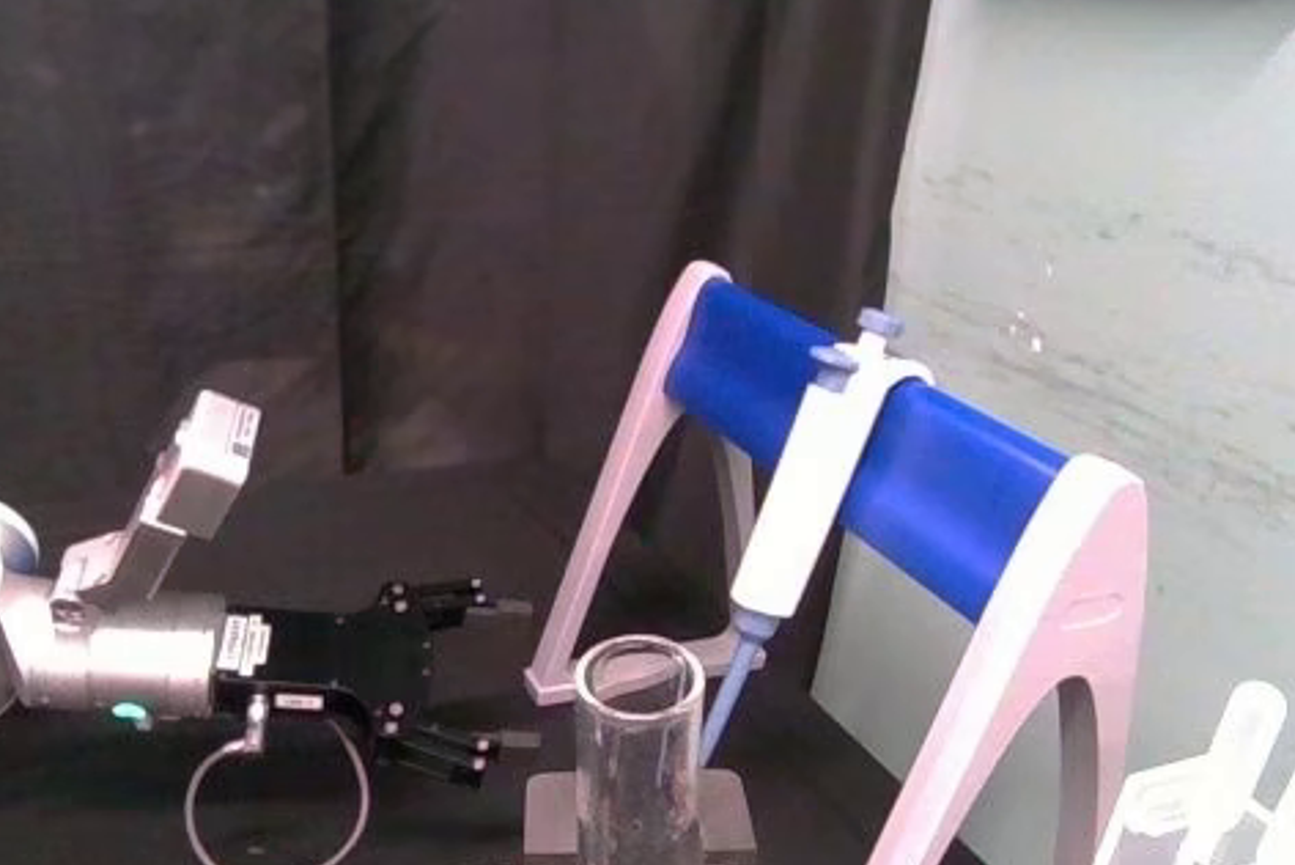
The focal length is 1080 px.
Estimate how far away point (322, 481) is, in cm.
93.3
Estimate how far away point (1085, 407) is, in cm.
81.8
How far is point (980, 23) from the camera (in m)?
0.86
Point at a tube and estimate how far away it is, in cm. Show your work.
Pixel: (643, 685)
Endpoints: (577, 830), (698, 830)
Span in the image = 698 - 577 = 121 px
Physical span ≈ 1.6 cm
Distance from the camera = focal length · physical span / span in the image = 1080 · 1.6 / 121 = 14.3 cm
